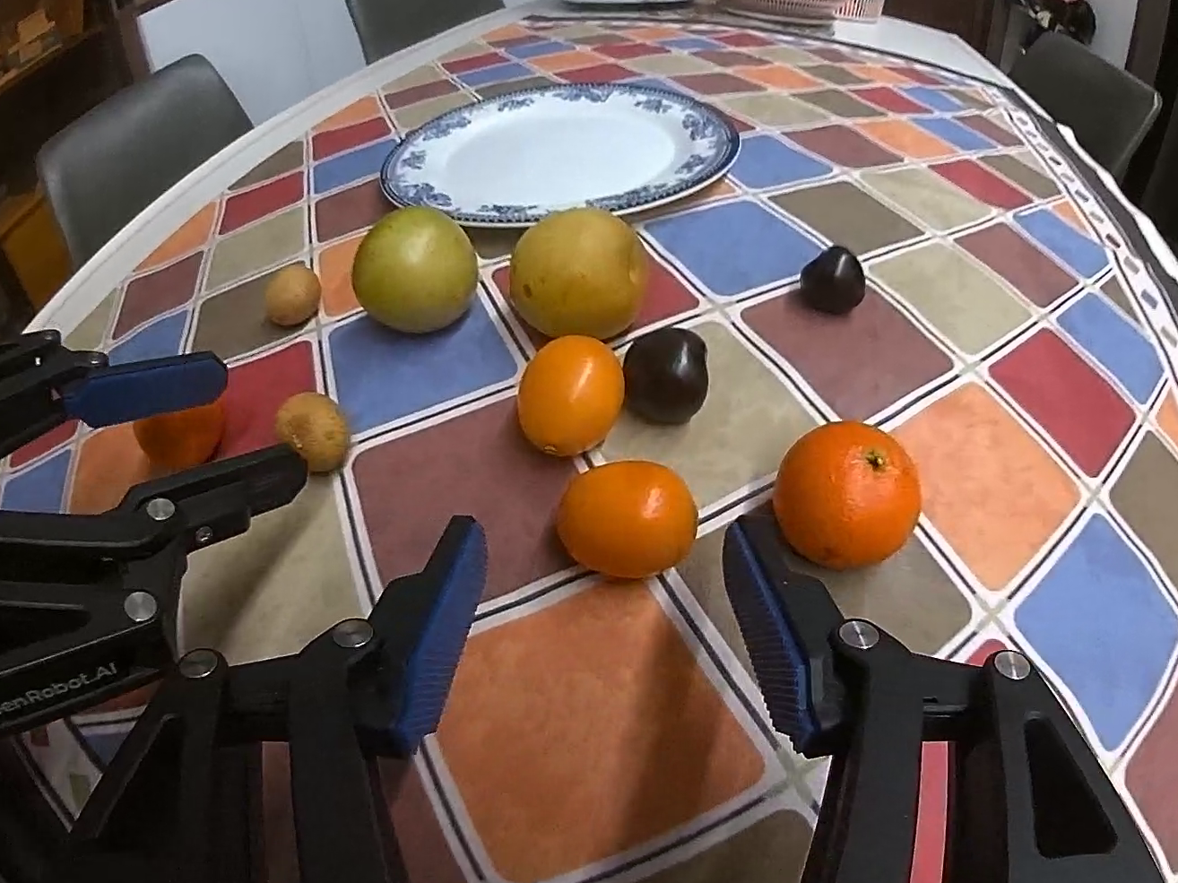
Input: If the small brown fruit seen at <309, 419> drifted to the left in the image, would it gain clearance from the orange seen at <623, 515>?
Output: yes
Input: Which direction, left or right in the image, do you nudge the orange seen at <623, 515> to move it farther from the small brown fruit seen at <309, 419>?
Output: right
